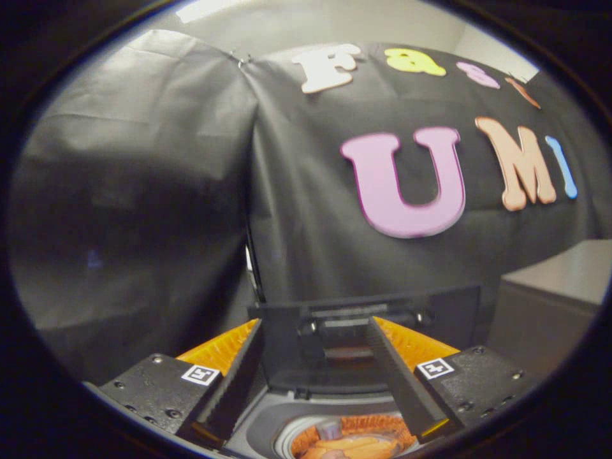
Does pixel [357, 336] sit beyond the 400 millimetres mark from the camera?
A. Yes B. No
B

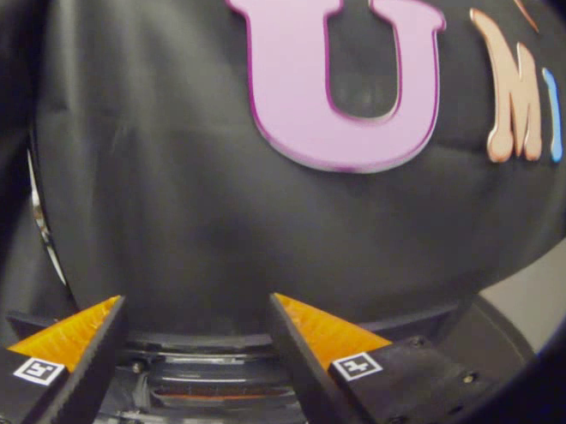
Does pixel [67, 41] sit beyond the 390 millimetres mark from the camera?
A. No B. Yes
A

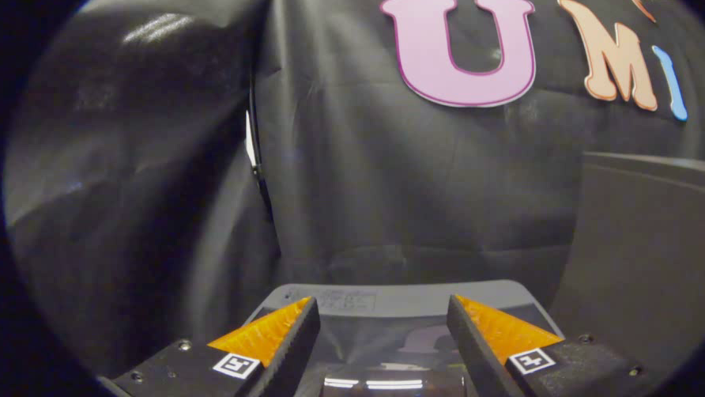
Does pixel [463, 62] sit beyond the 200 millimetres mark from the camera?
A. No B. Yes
B

